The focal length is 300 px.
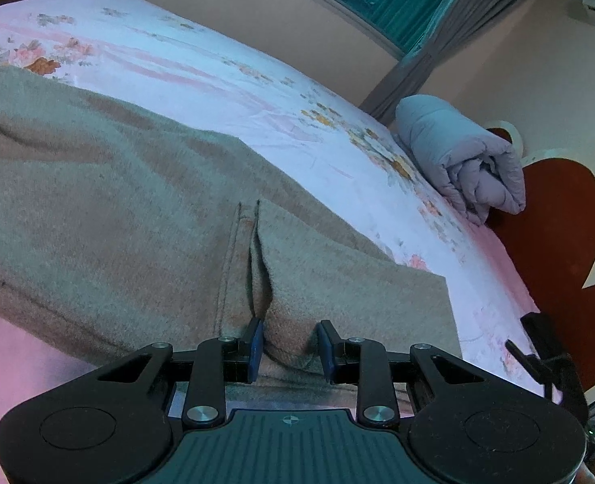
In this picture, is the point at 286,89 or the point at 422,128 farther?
the point at 422,128

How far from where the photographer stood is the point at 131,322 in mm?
121

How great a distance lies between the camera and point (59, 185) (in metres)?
0.13

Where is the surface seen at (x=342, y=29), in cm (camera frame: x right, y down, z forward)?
(26.3, -121.1, 139.1)

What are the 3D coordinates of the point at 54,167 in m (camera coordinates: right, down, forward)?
(-0.147, -0.047, 0.134)

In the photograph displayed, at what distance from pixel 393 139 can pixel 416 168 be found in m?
0.29

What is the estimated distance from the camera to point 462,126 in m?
0.91

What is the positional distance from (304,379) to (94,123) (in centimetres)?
24.2

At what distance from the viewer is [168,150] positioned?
0.745 ft

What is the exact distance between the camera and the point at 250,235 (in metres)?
0.20

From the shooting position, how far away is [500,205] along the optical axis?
99.4cm

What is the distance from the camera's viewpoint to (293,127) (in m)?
0.51

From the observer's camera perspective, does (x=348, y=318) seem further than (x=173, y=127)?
No

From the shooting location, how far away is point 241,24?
1290mm

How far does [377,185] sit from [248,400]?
1.616ft

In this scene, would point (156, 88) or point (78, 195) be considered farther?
point (156, 88)

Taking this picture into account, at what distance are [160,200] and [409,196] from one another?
23.39 inches

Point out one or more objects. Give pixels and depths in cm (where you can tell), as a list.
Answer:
- rolled pale grey quilt [464,169]: 92.2 cm
- dark red headboard [561,233]
